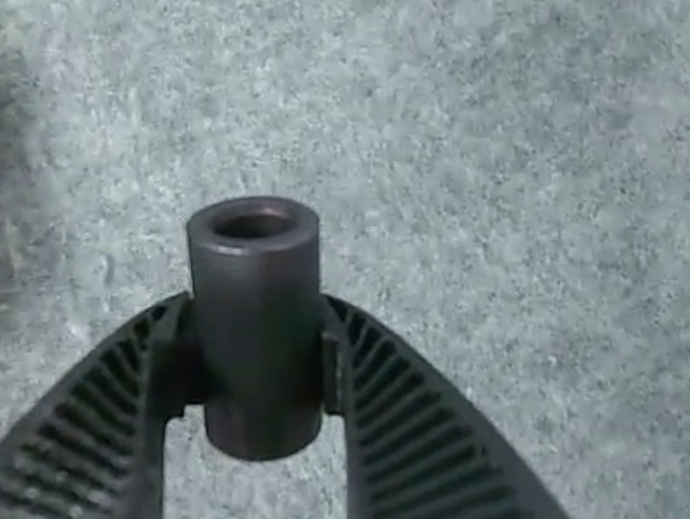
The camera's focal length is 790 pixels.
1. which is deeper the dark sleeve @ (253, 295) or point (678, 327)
point (678, 327)
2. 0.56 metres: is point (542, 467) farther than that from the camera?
nope
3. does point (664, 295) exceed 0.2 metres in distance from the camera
yep
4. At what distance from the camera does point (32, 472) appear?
around 0.093 metres
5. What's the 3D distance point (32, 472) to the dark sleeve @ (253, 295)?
around 0.040 metres
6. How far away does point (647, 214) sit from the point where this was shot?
around 0.275 metres
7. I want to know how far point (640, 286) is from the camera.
around 0.273 metres
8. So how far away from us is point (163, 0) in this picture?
around 0.285 metres
